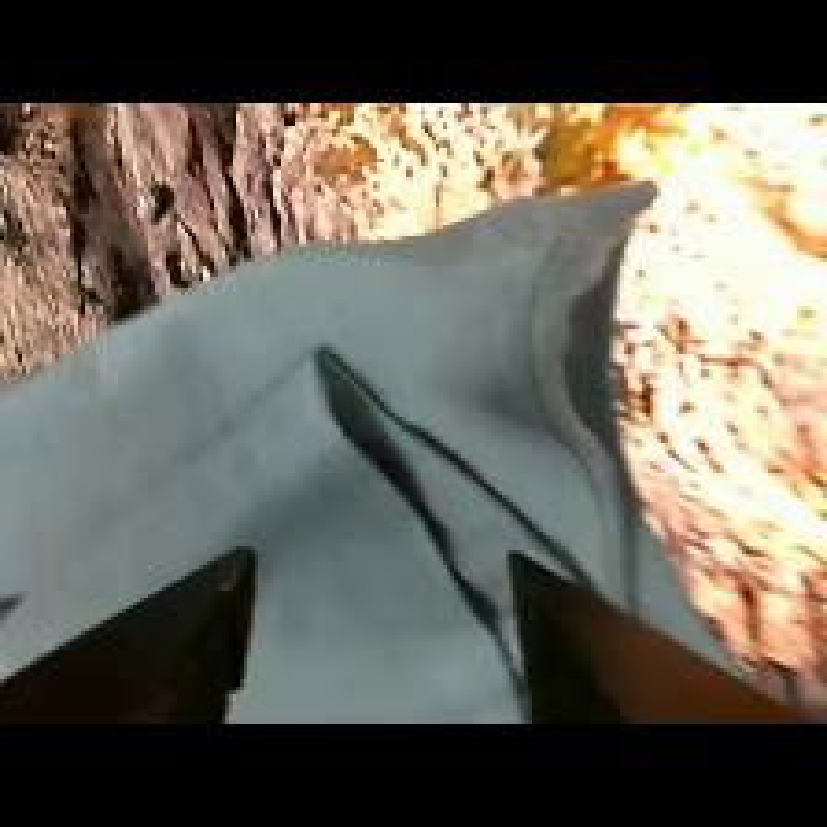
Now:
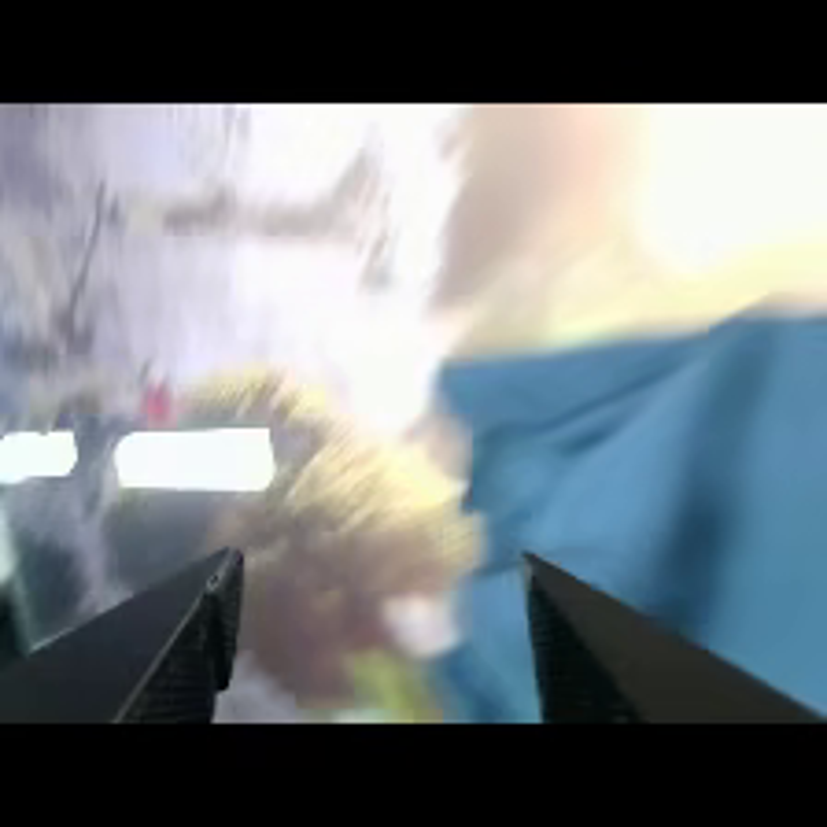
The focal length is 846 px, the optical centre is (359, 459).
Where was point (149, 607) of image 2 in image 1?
on the gripper
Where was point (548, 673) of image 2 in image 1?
on the gripper
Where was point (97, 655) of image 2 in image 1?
on the gripper
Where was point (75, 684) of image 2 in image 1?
on the gripper
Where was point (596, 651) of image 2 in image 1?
on the gripper
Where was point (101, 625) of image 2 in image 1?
on the gripper
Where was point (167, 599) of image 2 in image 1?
on the gripper
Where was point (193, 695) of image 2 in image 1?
on the gripper
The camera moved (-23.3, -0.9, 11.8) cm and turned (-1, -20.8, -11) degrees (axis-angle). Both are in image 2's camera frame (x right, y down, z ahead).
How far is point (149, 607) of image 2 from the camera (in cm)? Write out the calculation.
In image 1: it moves with the camera, so can't triangulate
Depth by eye ≈ 14.6 cm
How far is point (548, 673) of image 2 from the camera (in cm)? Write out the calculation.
In image 1: it moves with the camera, so can't triangulate
Depth by eye ≈ 17.0 cm
